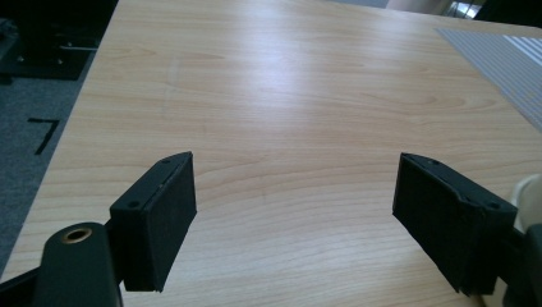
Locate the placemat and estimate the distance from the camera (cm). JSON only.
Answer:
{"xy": [505, 63], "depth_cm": 43.2}

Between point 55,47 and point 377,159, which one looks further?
point 55,47

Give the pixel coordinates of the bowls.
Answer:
(527,197)

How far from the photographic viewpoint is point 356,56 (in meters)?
0.361

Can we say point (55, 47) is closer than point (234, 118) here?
No

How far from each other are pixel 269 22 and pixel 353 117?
193 mm

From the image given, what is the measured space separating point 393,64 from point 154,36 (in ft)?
0.981

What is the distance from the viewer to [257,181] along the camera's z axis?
21.4cm

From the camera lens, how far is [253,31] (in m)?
0.357

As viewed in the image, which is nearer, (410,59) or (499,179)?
(499,179)

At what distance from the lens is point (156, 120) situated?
0.232 m

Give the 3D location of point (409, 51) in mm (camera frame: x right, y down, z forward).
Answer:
(201, -148, 399)

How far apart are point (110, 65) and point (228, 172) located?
0.165 m

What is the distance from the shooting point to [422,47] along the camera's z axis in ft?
1.361

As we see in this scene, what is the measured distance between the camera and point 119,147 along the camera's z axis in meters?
0.210

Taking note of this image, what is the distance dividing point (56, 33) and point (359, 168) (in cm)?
154.4

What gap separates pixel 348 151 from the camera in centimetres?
25.1

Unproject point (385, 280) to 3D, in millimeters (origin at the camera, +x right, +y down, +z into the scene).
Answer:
(75, 84, 182)

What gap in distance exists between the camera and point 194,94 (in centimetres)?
26.2
